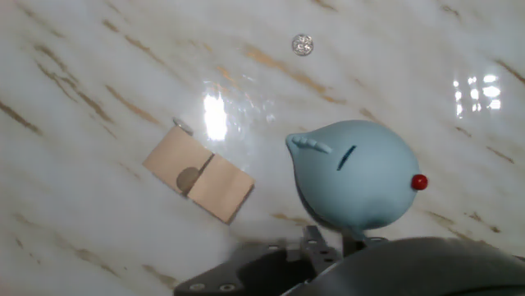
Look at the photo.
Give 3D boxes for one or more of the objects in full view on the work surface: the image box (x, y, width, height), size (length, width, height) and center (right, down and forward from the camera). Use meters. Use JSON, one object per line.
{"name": "light blue piggy bank", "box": [286, 120, 141, 113], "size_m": [0.099, 0.096, 0.109], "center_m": [0.084, 0.026, 0.367]}

